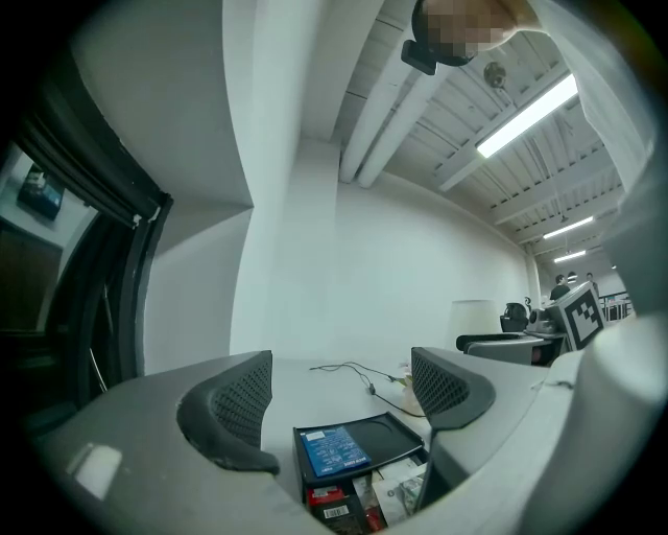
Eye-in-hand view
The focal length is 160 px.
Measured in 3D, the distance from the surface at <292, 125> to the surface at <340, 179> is 0.89 m.
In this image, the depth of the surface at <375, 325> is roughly 1.25 m.
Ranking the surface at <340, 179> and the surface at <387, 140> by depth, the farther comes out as the surface at <340, 179>.
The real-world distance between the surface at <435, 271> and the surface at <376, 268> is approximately 0.76 m.
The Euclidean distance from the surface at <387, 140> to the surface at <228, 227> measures 1.32 m.
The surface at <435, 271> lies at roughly 1.55 m from the camera.
